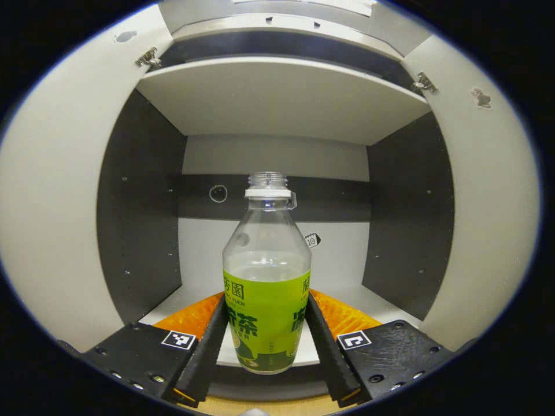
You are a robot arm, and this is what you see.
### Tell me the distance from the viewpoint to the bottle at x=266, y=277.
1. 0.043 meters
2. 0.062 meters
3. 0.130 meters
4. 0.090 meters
4

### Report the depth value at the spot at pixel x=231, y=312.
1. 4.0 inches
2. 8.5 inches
1

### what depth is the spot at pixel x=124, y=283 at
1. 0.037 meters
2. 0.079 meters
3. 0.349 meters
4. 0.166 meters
4

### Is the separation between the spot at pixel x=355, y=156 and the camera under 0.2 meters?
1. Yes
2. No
2

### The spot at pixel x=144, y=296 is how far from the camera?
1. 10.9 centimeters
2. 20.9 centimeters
2

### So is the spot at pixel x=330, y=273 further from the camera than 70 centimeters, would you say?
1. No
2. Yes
1

